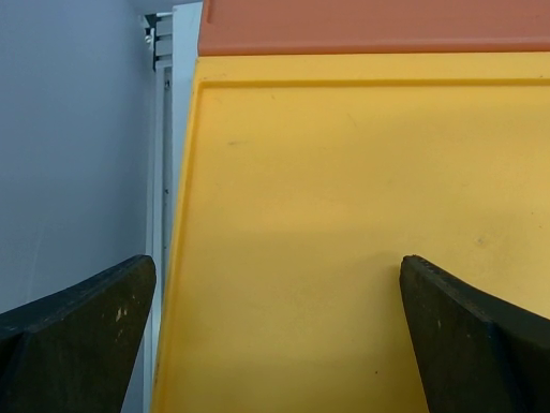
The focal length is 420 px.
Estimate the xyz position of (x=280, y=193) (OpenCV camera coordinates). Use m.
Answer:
(0.002, -0.005, 0.166)

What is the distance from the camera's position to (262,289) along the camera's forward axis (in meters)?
0.154

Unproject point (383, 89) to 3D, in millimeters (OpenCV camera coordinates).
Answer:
(45, -49, 175)

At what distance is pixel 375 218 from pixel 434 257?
0.026m

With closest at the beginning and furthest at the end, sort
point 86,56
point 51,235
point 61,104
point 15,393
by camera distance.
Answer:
1. point 15,393
2. point 51,235
3. point 61,104
4. point 86,56

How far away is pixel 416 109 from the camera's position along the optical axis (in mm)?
171

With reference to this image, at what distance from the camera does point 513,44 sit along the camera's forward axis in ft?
0.568

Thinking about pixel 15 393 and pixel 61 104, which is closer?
pixel 15 393

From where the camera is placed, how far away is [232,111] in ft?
0.590

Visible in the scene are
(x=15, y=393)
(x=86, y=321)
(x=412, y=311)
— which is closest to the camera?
(x=15, y=393)

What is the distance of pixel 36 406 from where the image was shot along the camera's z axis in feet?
0.274

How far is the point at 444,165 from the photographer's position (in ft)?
0.532

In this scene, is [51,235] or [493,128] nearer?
[493,128]

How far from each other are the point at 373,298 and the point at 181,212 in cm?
7.9

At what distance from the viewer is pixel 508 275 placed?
14.6cm

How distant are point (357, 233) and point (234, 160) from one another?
2.27 inches

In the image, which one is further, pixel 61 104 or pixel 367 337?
pixel 61 104

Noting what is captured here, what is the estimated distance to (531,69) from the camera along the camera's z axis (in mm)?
168

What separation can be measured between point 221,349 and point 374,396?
0.182 ft

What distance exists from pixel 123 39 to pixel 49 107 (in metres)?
0.163

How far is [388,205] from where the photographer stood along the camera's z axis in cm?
16.0

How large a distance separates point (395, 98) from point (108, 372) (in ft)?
0.473

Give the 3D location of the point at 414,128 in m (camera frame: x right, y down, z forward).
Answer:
(0.057, -0.032, 0.168)
